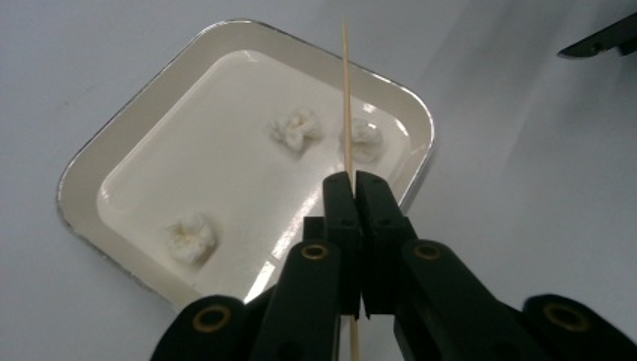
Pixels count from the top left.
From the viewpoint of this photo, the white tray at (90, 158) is 166 mm away.
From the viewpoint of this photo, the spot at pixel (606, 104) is 191 mm away.
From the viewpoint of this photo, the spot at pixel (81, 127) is 192 mm away.
